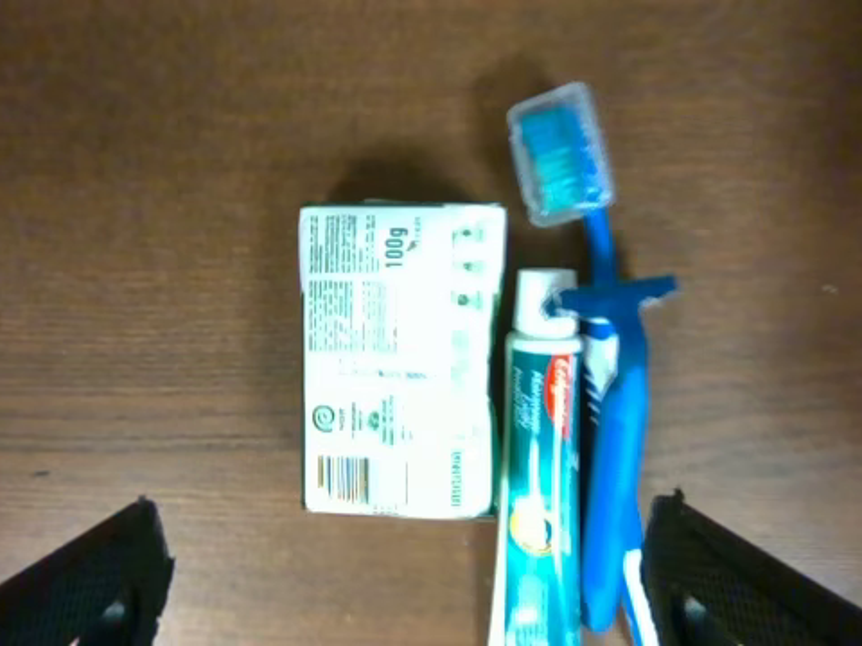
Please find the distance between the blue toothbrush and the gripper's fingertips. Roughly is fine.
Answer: ~12 centimeters
